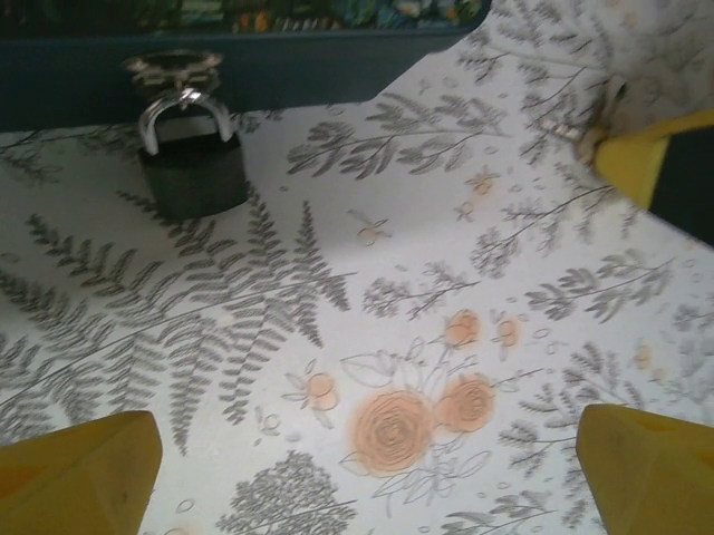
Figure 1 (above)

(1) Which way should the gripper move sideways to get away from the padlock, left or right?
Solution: right
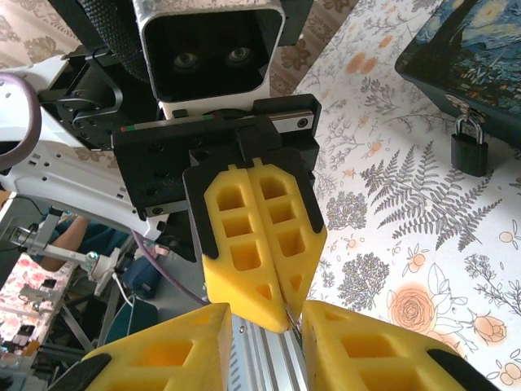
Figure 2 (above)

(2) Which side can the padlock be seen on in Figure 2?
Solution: right
